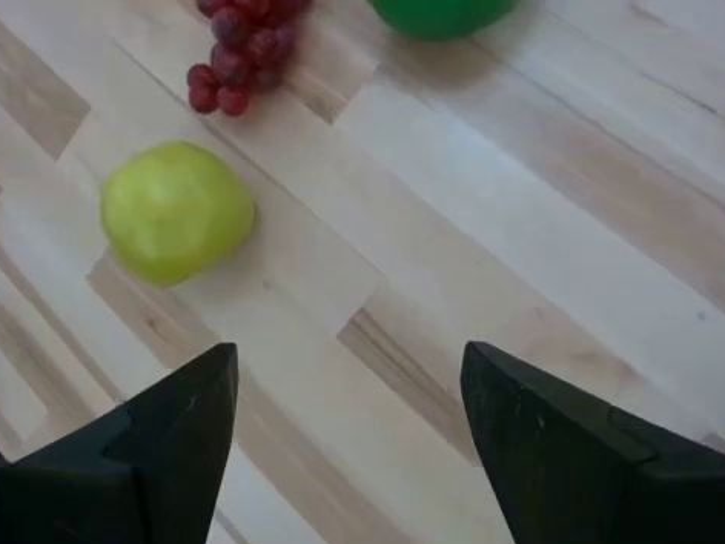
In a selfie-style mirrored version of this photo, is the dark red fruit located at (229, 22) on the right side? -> yes
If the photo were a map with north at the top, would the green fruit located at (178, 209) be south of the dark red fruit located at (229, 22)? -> yes
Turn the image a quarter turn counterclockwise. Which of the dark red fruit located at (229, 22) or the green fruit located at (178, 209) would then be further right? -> the green fruit
